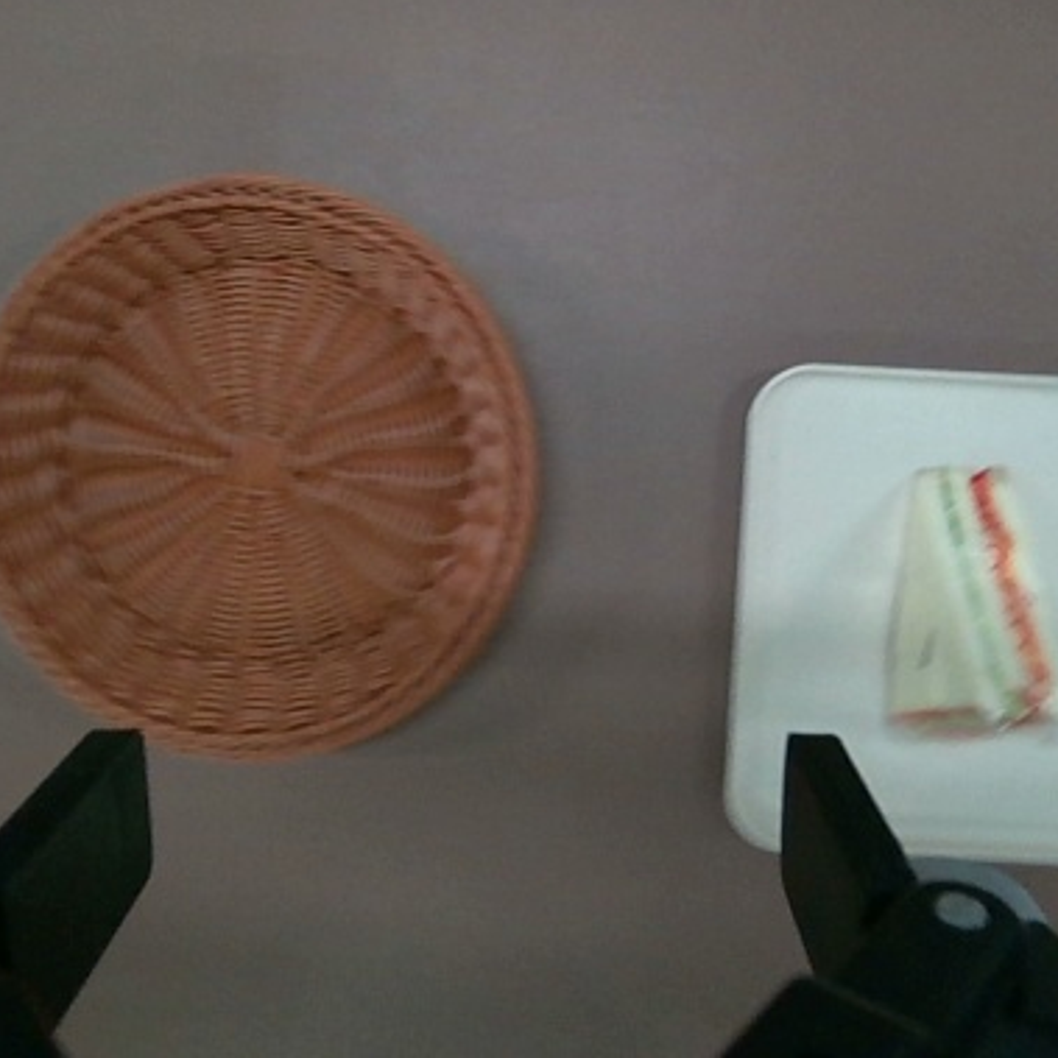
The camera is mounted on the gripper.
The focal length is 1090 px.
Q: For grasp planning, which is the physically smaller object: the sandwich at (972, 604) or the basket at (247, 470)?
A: the sandwich
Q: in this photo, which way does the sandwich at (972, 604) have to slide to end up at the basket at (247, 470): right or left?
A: left
